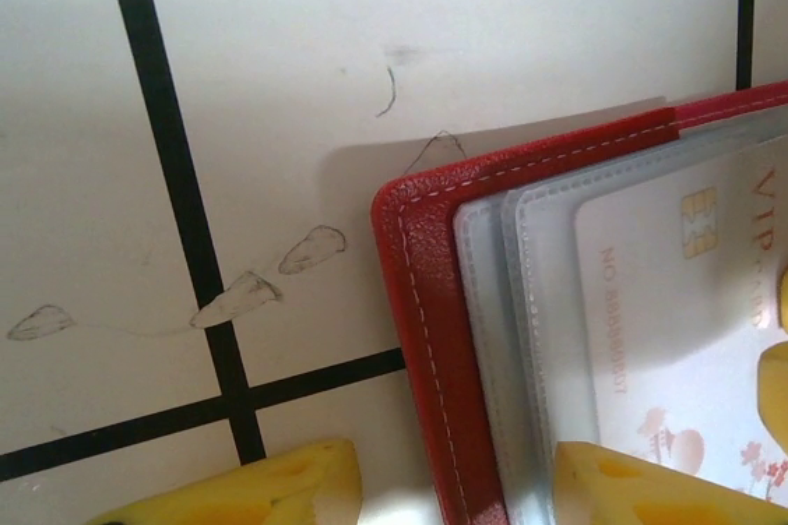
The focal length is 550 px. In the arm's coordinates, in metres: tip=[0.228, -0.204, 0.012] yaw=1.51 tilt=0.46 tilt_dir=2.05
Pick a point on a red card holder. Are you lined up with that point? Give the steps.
Red card holder: at (414, 207)
Where the gripper would land: (452, 466)
Offset right in the image ≈ -0.007 m
Offset up in the image ≈ 0.045 m
Image right, in the arm's axes = (cos(yaw), sin(yaw)) = (cos(1.51), sin(1.51)) = (0.061, 0.998)
Image up, in the arm's axes = (-sin(yaw), cos(yaw)) = (-0.998, 0.061)
Move = offset right × image right + offset up × image up = -0.007 × (0.061, 0.998) + 0.045 × (-0.998, 0.061) = (-0.045, -0.004) m
Target = tip + move = (0.228, -0.204) + (-0.045, -0.004) = (0.183, -0.208) m
Distance to move = √((-0.045)² + (-0.004)²) = 0.045 m
Lined up (within 0.02 m)? 0.045 ≥ 0.02, so no
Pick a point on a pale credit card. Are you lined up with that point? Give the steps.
Pale credit card: at (685, 252)
Where the gripper would land: (452, 466)
Offset right in the image ≈ 0.042 m
Offset up in the image ≈ 0.035 m
Image right, in the arm's axes = (cos(yaw), sin(yaw)) = (cos(1.51), sin(1.51)) = (0.061, 0.998)
Image up, in the arm's axes = (-sin(yaw), cos(yaw)) = (-0.998, 0.061)
Move = offset right × image right + offset up × image up = 0.042 × (0.061, 0.998) + 0.035 × (-0.998, 0.061) = (-0.032, 0.044) m
Target = tip + move = (0.228, -0.204) + (-0.032, 0.044) = (0.196, -0.160) m
Distance to move = √((-0.032)² + 0.044²) = 0.054 m
Lined up (within 0.02 m)? 0.054 ≥ 0.02, so no
